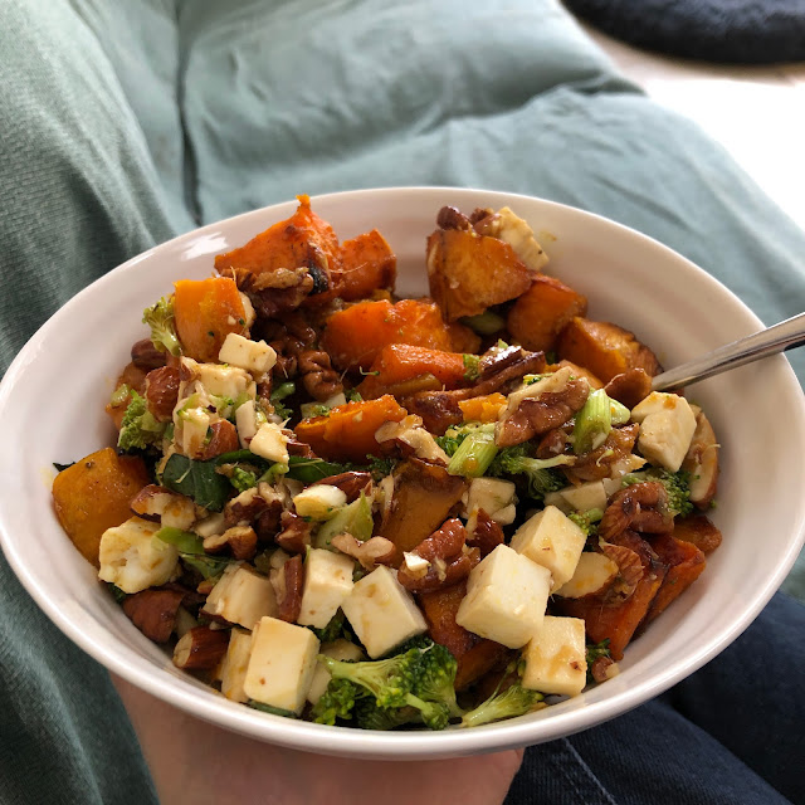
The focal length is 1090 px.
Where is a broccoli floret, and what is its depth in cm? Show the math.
Position in the image: (404, 686)
Opposite edges: (332, 681), (454, 691)
Size in pixels = sqrt((454 - 332)**2 + (691 - 681)**2) = 122 px
Physical size ~ 2.8 cm
Distance from the camera = focal length * physical size / size in pixels = 1090 * 2.8 / 122 = 25.0 cm
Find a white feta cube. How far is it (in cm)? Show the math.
Position in the image: (505, 598)
Opposite edges: (487, 637), (525, 556)
Size in pixels = sqrt((525 - 487)**2 + (637 - 556)**2) = 89 px
Physical size ~ 2.0 cm
Distance from the camera = focal length * physical size / size in pixels = 1090 * 2.0 / 89 = 24.5 cm
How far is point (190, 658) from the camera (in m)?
0.255
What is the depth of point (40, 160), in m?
0.339
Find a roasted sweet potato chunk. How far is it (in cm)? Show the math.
Position in the image: (97, 497)
Opposite edges: (71, 540), (123, 455)
Size in pixels = sqrt((123 - 71)**2 + (540 - 455)**2) = 100 px
Physical size ~ 2.5 cm
Distance from the camera = focal length * physical size / size in pixels = 1090 * 2.5 / 100 = 27.2 cm
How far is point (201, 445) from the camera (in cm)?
26.2
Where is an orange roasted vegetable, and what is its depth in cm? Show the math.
Position in the image: (384, 330)
Opposite edges: (321, 341), (467, 328)
Size in pixels = sqrt((467 - 321)**2 + (341 - 328)**2) = 147 px
Physical size ~ 4.1 cm
Distance from the camera = focal length * physical size / size in pixels = 1090 * 4.1 / 147 = 30.4 cm
